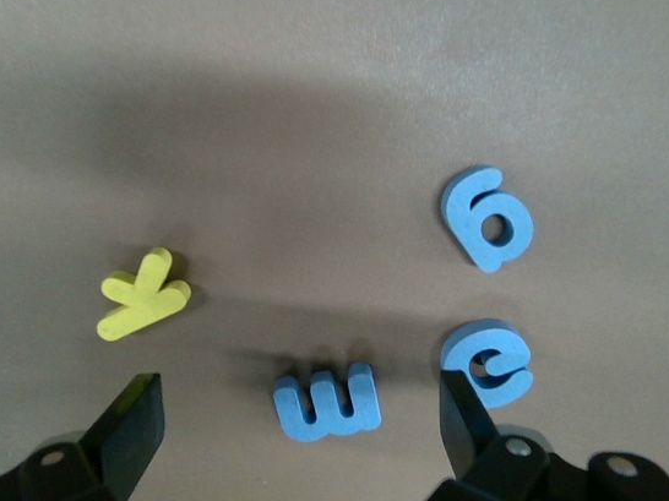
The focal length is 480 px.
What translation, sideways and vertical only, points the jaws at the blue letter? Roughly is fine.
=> 9 millimeters to the right; 10 millimeters down
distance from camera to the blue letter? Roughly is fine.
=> 170 millimeters
